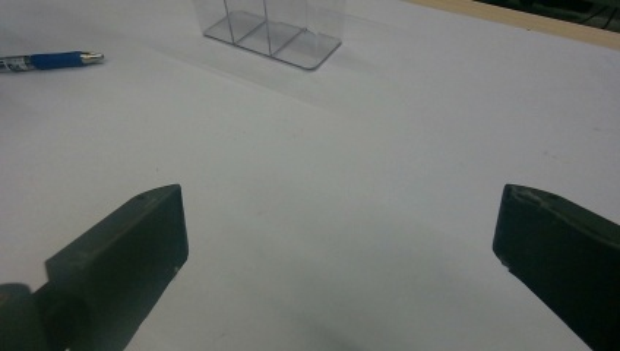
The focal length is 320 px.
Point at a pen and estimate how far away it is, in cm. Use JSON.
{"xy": [44, 62], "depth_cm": 26.4}
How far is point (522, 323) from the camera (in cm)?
14.6
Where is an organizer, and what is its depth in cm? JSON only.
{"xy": [287, 29], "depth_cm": 24.8}
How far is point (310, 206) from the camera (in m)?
0.19
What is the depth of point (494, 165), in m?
0.20
